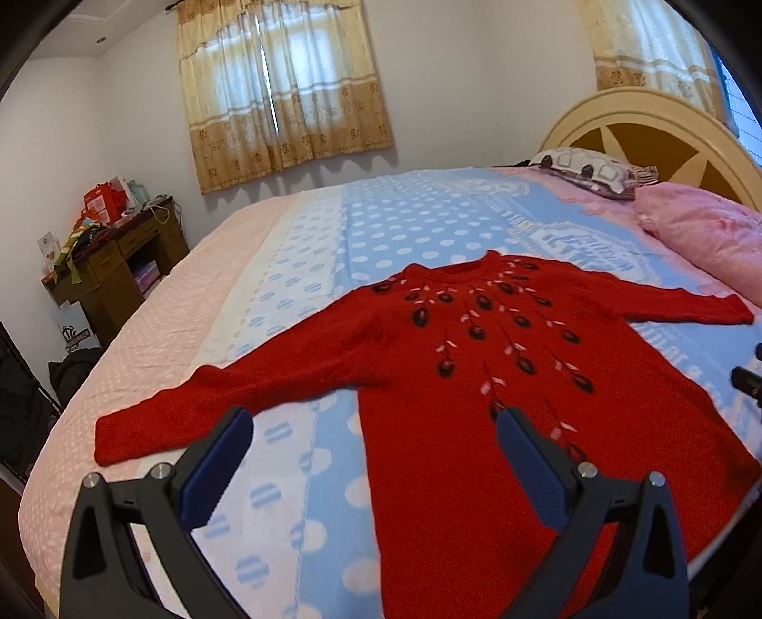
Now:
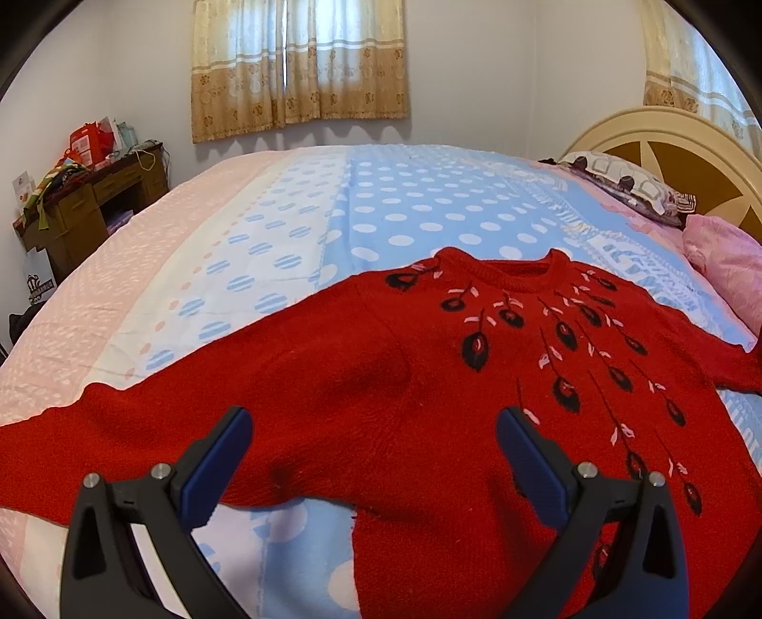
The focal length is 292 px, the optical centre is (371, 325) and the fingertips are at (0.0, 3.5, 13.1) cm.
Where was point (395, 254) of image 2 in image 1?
[380, 273]
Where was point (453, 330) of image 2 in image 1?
[409, 309]
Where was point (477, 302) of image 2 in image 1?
[427, 293]
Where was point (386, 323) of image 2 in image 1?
[371, 311]
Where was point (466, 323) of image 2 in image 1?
[416, 304]
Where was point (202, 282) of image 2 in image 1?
[258, 306]
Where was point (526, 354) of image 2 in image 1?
[452, 316]
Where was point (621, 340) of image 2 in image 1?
[530, 300]
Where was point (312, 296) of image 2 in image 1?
[331, 304]
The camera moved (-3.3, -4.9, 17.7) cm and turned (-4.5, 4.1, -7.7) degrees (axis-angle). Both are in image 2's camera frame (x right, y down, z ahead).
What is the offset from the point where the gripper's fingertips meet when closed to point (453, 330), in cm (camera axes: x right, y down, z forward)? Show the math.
Same point in image 1: (409, 309)
Lens distortion: small
Without the rotation = (409, 309) rotated by (4.5, -4.1, 7.7) degrees = (391, 290)
Shift in x = 391 − 453 = -62 px
Pixels from centre = 391 − 371 = 20 px
Depth = (focal length × move right − pixels from centre × move ahead) / shift = (292 × (-3.3) − 20 × 17.7) / (-62) = (-963.6 − 354) / (-62) = -1317.6 / (-62) = 21.3 cm
Right of the camera = (x − centre x) × depth / focal length = (453 − 371) × 21.3 / 292 = 6.0 cm
Down from the camera = (y − centre y) × depth / focal length = (330 − 325) × 21.3 / 292 = 0.4 cm
Offset = (right, down, depth) − fingertips = (6.0, 0.4, 21.3) − (0.0, 3.5, 13.1) = (6.0, -3.1, 8.2) cm
Between the fingers? no
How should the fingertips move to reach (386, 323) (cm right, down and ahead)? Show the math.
Same point in image 1: (371, 311)
Lens distortion: small
Without the rotation = (371, 311) rotated by (4.5, -4.1, 7.7) degrees = (353, 287)
Shift in y = 287 − 323 = -36 px
Pixels from centre = 287 − 325 = -38 px
Depth = (focal length × move down − pixels from centre × move ahead) / shift = (292 × (-4.9) − (-38) × 17.7) / (-36) = (-1430.8 − (-672.6)) / (-36) = -758.2 / (-36) = 21.1 cm
Right of the camera = (x − centre x) × depth / focal length = (386 − 371) × 21.1 / 292 = 1.1 cm
Down from the camera = (y − centre y) × depth / focal length = (323 − 325) × 21.1 / 292 = -0.1 cm
Offset = (right, down, depth) − fingertips = (1.1, -0.1, 21.1) − (0.0, 3.5, 13.1) = (1.1, -3.6, 8.0) cm
Between the fingers? no
